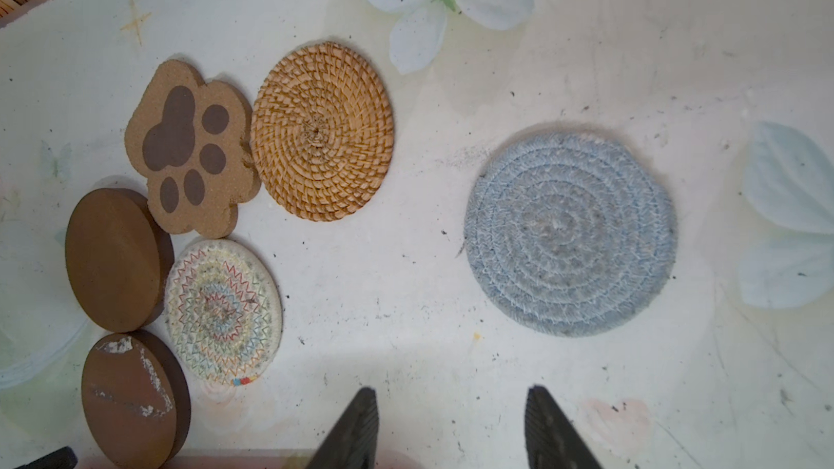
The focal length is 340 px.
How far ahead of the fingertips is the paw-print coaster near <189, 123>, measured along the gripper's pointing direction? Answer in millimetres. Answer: 193 mm.
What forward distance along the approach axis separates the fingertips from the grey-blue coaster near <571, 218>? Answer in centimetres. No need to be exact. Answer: 10 cm.
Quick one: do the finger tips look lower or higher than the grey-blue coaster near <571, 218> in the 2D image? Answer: Lower.
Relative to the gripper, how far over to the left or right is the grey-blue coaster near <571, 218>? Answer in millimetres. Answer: 67 mm right.
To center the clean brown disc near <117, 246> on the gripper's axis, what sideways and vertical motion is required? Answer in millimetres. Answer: 263 mm left, then 60 mm down.
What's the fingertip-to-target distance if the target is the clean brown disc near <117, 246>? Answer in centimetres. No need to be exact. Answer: 32 cm.
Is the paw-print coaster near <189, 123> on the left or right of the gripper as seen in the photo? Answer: Left.
